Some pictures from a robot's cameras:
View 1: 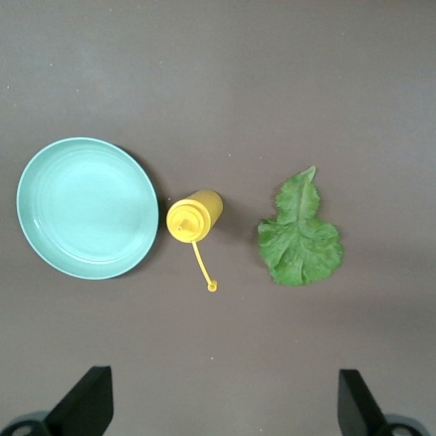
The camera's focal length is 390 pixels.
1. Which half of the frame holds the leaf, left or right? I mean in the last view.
right
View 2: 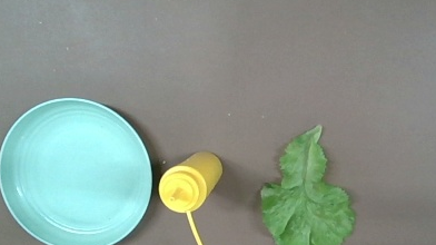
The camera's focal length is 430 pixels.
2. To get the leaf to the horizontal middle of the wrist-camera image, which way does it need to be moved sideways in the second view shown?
left
